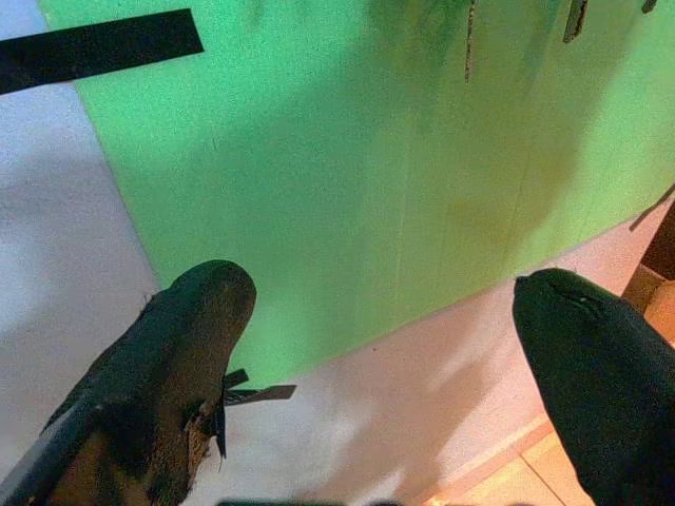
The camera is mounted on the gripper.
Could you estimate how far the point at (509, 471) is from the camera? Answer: 0.821 meters.
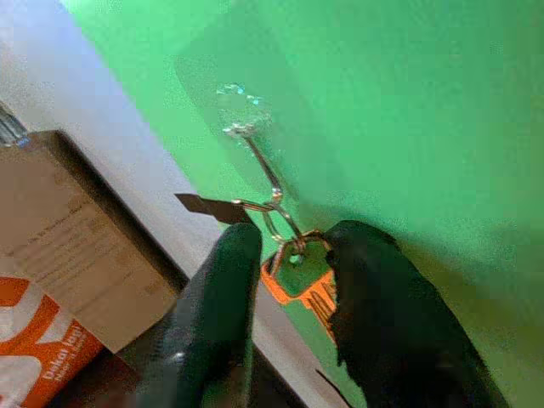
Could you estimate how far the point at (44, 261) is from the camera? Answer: 0.593 meters.
